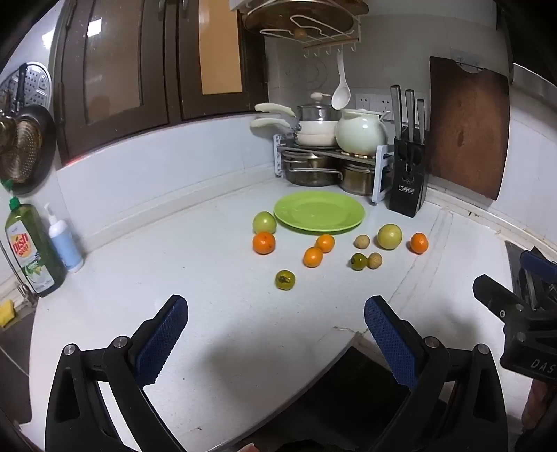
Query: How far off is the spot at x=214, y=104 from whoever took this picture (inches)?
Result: 23.5 inches, roughly.
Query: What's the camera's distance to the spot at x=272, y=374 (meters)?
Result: About 0.200 meters.
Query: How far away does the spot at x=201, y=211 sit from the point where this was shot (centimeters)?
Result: Approximately 57.4 centimeters.
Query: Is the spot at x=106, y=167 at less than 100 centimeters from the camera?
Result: yes
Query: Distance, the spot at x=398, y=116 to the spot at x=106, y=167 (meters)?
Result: Around 0.729 meters.
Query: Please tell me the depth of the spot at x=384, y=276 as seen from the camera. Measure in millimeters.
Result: Somewhere near 317 millimeters.
